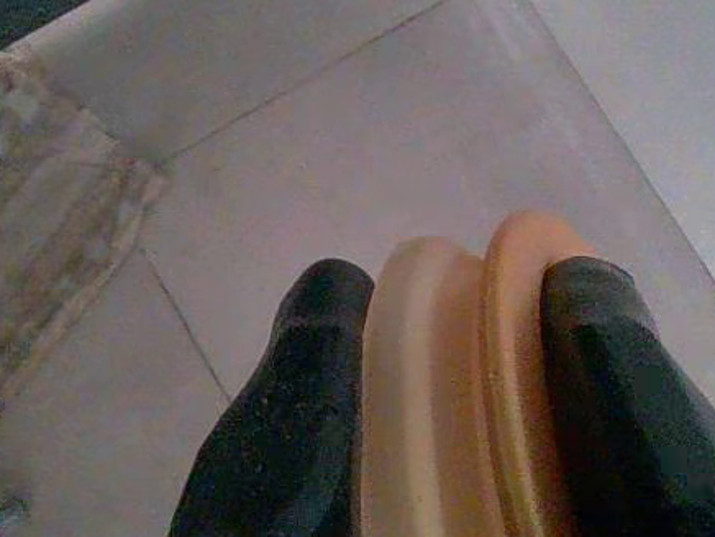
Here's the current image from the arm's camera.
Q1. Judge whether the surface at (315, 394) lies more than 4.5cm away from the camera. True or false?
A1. True

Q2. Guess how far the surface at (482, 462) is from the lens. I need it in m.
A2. 0.071m

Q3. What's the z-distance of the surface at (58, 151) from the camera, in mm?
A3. 769mm

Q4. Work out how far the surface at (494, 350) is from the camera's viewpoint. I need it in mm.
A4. 79mm

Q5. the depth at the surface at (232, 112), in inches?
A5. 29.7in

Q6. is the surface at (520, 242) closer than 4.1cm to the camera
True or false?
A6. False

